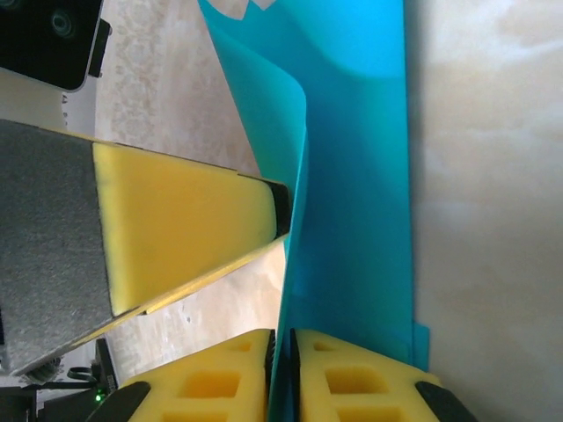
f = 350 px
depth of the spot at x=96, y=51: 0.13 metres
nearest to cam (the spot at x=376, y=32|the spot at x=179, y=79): The spot at x=376, y=32
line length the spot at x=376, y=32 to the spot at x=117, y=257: 0.08 metres
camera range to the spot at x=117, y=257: 0.07 metres
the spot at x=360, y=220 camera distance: 0.09 metres
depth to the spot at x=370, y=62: 0.08 metres
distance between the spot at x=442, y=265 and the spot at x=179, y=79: 0.19 metres
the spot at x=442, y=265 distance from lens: 0.07 metres
